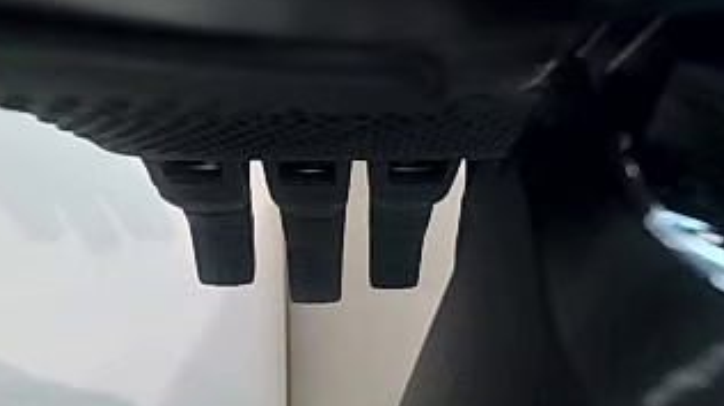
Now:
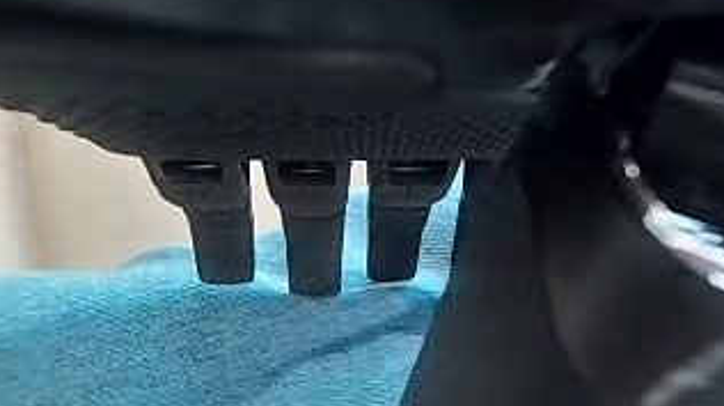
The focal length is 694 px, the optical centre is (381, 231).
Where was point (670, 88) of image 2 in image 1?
on the gripper
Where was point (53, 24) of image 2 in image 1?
on the gripper
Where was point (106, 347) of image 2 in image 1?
hidden
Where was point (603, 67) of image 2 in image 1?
on the gripper
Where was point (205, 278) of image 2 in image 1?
on the gripper
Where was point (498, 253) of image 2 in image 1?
on the gripper
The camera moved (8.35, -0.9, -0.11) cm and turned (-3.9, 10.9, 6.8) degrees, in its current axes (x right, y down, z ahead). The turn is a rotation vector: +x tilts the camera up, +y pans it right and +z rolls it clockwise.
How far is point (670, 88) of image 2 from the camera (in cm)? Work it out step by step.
Same point in image 1: it moves with the camera, so can't triangulate
Estimated depth: about 6.0 cm
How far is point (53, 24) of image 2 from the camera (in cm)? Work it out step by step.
Same point in image 1: it moves with the camera, so can't triangulate
Estimated depth: about 6.0 cm
